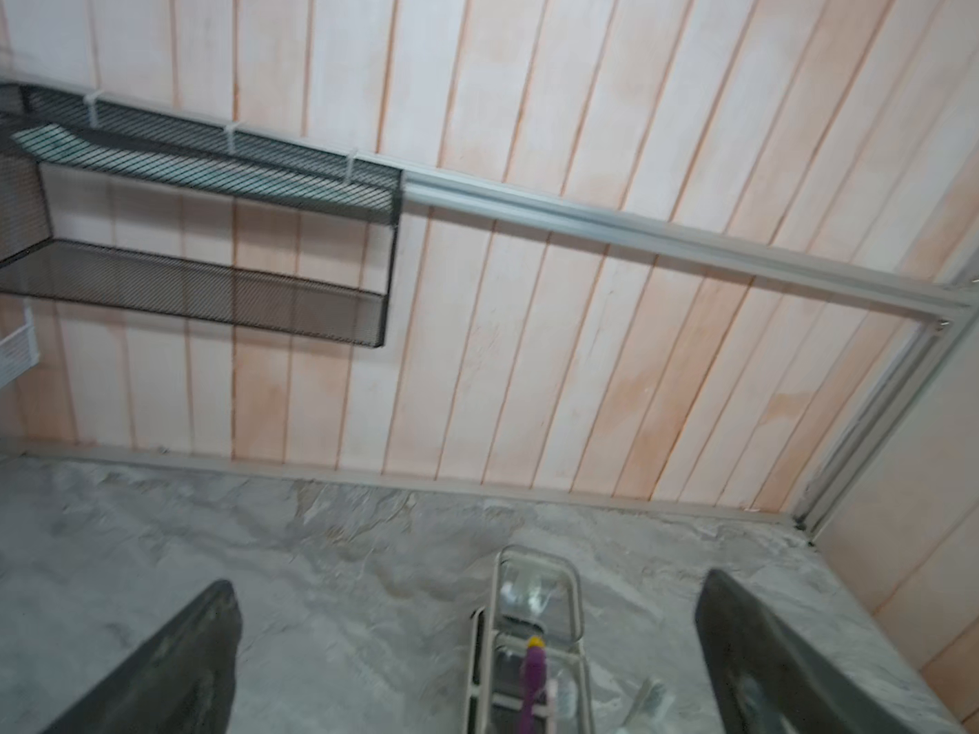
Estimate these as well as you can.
From the jaws, how far left or right is the purple toothbrush near (x=533, y=669)? A rough figure will do.

40 mm right

How far forward of the tool tip is the purple toothbrush near (x=533, y=669), along the tool axis? A rough figure will do.

105 mm

